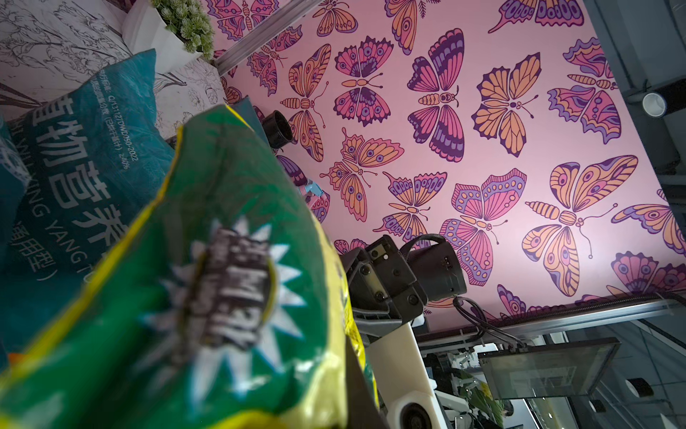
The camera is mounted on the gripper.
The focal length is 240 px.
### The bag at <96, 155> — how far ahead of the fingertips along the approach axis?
12 cm in the pointing direction.

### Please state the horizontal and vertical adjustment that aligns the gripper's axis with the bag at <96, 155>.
It's 18 cm left and 4 cm up in the gripper's frame.

